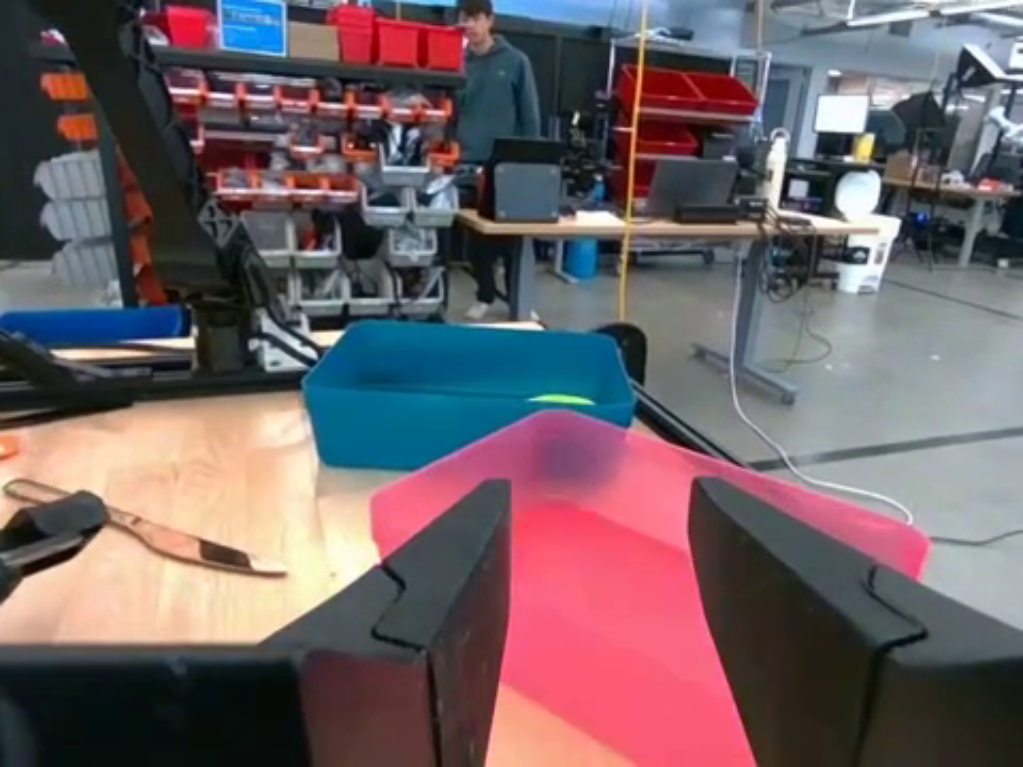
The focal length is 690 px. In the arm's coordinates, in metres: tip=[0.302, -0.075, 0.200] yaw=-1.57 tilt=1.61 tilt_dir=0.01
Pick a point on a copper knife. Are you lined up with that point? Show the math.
Copper knife: pixel (171, 542)
Going straight down, the gripper lands: below the picture
Gap right in the picture ≈ -0.232 m
Gap up in the picture ≈ 0.281 m
Picture right, in the arm's axes = (cos(yaw), sin(yaw)) = (cos(-1.57), sin(-1.57)) = (0.001, -1.000)
Picture up, in the arm's axes = (-sin(yaw), cos(yaw)) = (1.000, 0.001)
Move = gap right × picture right + gap up × picture up = -0.232 × (0.001, -1.000) + 0.281 × (1.000, 0.001) = (0.281, 0.232) m
Goal = tip + move = (0.302, -0.075) + (0.281, 0.232) = (0.583, 0.157) m
Distance to move = √(0.281² + 0.232²) = 0.364 m
Lined up (within 0.02 m)? 0.364 ≥ 0.02, so no
